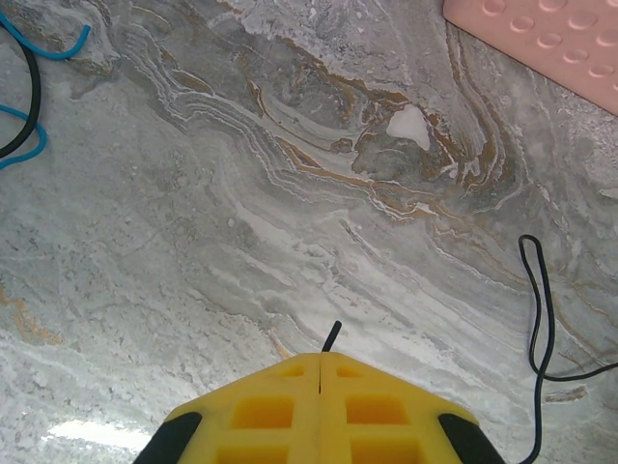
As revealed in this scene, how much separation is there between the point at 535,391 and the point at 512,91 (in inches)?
5.65

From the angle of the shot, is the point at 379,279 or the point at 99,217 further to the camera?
the point at 379,279

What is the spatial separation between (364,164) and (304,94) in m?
0.039

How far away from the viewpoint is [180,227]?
0.474 feet

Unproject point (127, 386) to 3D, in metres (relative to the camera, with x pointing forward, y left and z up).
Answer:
(0.137, 0.068, -0.056)

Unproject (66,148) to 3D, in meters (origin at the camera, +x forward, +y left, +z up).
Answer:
(0.137, 0.090, 0.031)

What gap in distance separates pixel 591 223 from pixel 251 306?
0.173 m

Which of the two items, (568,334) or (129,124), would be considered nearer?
(129,124)

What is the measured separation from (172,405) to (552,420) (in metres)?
0.172

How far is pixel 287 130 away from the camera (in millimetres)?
156

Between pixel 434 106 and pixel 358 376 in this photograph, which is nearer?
pixel 358 376

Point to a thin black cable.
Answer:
[541,309]

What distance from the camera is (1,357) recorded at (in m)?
0.129

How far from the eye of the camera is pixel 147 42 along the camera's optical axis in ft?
0.477

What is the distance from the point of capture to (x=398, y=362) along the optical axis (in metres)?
0.162

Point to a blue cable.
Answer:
(53, 55)

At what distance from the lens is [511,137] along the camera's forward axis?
0.181 m

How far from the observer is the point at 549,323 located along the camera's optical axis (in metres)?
0.180

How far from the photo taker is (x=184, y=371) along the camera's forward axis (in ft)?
0.466
